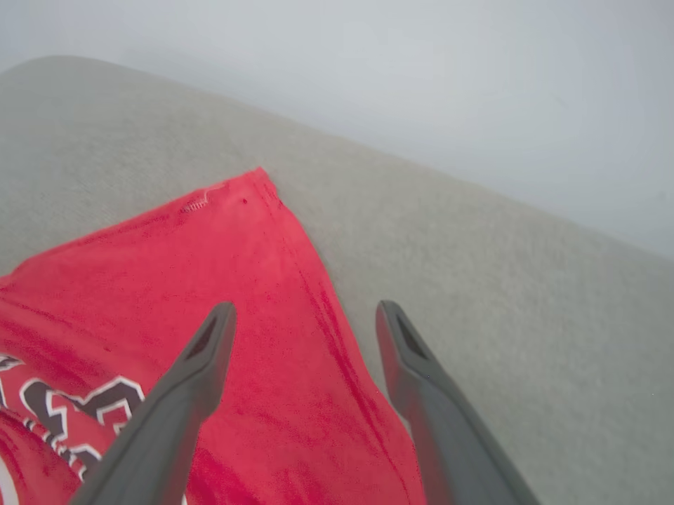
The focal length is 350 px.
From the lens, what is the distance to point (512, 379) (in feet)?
0.753

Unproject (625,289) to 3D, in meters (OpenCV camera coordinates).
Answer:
(0.217, 0.028, 0.278)

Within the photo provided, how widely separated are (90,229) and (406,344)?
0.302 m

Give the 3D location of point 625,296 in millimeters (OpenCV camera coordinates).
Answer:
(214, 33, 274)

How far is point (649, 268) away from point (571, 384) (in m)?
0.134

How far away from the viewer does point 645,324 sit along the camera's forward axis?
263mm

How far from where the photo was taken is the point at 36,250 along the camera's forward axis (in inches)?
10.51

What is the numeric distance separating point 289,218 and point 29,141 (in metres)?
0.332

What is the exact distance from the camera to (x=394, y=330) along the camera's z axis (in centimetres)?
9.6

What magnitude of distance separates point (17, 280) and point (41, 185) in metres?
0.114

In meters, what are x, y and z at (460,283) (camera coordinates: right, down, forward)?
(0.090, 0.023, 0.264)

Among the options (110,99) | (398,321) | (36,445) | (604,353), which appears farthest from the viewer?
(110,99)

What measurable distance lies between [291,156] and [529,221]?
8.53 inches

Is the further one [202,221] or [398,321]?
[202,221]

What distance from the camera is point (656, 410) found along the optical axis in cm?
22.9

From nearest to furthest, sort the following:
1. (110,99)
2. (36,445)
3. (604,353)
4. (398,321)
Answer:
(398,321), (36,445), (604,353), (110,99)

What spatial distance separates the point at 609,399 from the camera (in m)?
0.229

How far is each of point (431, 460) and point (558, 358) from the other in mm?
216

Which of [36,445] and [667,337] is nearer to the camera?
[36,445]

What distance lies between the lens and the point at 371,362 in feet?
0.737

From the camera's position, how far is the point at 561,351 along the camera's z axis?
0.244 m

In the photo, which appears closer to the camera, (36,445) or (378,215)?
(36,445)

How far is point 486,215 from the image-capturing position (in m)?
0.306
